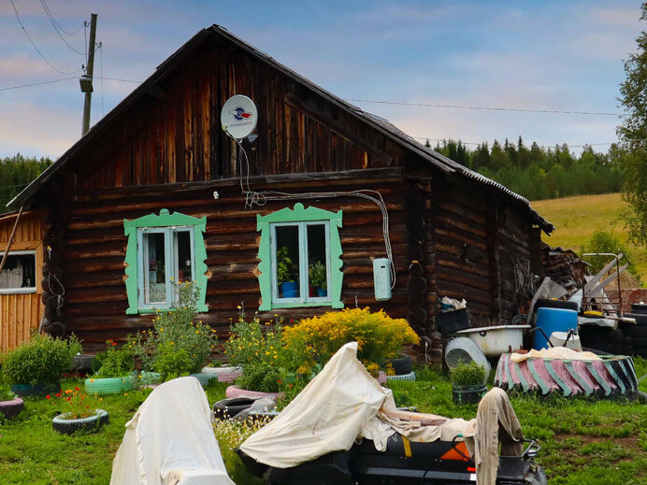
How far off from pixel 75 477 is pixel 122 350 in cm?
595

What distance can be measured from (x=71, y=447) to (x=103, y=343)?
22.6ft

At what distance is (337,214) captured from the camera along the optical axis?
17.2 m

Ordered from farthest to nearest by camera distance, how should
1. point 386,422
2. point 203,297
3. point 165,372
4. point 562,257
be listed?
1. point 562,257
2. point 203,297
3. point 165,372
4. point 386,422

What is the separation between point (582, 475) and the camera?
10231 mm

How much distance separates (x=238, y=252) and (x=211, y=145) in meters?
2.18

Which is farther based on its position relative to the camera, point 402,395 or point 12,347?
point 12,347

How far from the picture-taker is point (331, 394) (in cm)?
1013

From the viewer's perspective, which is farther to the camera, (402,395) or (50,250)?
(50,250)

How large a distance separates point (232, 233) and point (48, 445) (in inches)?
263

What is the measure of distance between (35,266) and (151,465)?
12850 millimetres

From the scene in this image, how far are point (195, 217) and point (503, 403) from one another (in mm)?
10117

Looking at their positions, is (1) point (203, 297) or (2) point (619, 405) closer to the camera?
(2) point (619, 405)

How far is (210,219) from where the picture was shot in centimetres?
1809

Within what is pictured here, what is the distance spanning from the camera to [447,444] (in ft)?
31.3

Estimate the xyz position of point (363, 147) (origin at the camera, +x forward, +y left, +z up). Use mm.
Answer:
(17171, -738, 1770)

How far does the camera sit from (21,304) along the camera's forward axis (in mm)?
19999

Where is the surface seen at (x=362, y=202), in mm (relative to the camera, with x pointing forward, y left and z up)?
(17128, -719, 743)

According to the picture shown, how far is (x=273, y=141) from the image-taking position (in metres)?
17.8

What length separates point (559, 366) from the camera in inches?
530

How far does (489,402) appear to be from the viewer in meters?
9.17

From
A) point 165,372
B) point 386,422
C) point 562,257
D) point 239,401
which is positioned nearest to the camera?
point 386,422

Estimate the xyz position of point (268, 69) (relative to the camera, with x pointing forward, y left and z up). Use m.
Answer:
(17.87, 1.04, 3.32)
